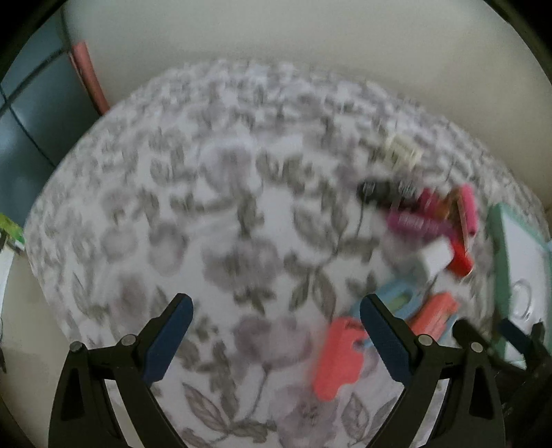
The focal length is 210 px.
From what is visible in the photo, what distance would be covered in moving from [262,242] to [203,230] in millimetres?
61

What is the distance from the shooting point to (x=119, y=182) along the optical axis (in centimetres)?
23.9

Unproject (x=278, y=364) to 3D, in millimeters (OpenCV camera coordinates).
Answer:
(3, 103, 150)

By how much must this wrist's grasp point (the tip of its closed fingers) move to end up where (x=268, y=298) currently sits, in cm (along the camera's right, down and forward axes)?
(-0.5, 1.7, 4.3)

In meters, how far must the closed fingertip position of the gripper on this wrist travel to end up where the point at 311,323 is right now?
0.058

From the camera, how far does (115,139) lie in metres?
0.293

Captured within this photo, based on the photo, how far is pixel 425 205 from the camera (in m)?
0.184

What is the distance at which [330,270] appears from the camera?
182 mm

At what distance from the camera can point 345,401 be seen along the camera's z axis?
132 mm

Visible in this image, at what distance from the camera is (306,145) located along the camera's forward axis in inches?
9.69

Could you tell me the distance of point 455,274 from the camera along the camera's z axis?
6.65 inches

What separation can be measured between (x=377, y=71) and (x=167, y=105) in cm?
47.2

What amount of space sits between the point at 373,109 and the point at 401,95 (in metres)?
0.140

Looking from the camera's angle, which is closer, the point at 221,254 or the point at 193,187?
the point at 221,254

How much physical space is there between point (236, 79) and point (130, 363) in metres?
0.478

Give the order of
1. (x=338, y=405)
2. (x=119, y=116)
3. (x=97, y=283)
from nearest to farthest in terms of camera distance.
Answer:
(x=338, y=405)
(x=97, y=283)
(x=119, y=116)

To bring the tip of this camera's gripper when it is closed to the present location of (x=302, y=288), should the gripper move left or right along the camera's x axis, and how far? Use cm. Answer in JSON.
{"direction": "right", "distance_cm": 2.4}

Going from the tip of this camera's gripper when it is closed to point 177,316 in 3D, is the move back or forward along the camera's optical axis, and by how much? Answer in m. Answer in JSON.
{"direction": "back", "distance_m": 0.041}

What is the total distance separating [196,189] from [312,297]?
0.166m

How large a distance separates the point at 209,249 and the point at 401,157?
0.244 meters

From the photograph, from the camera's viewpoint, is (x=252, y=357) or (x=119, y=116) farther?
(x=119, y=116)

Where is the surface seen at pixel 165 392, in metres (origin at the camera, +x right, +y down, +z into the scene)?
(-0.099, 0.142, 0.135)

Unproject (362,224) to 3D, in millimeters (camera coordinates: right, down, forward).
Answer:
(88, -12, 200)

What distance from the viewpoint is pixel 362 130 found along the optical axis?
0.263 m

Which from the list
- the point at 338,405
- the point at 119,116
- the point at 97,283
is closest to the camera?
the point at 338,405

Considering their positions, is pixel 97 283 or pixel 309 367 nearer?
pixel 309 367

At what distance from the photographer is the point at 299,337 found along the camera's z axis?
0.521ft
